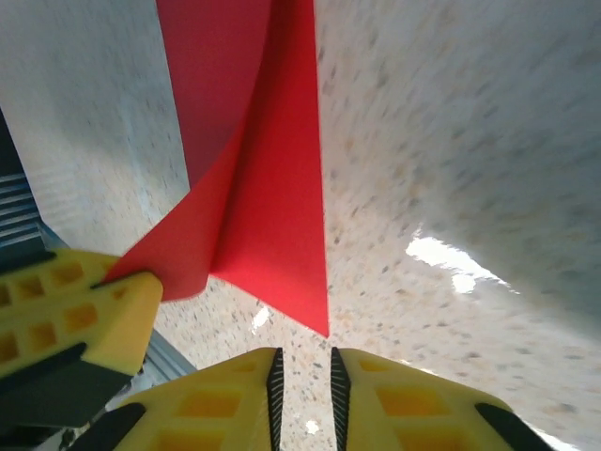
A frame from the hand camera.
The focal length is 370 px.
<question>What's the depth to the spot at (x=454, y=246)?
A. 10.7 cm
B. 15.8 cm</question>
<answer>A</answer>
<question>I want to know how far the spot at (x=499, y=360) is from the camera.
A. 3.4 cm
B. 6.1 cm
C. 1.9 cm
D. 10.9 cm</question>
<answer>D</answer>
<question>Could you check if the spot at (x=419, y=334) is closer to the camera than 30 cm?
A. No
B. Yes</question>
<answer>B</answer>
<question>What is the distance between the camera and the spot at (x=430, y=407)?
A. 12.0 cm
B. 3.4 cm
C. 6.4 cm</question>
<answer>C</answer>
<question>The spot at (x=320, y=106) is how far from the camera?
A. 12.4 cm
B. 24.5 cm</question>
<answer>A</answer>
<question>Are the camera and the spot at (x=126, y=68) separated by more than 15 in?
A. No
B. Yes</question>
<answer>A</answer>
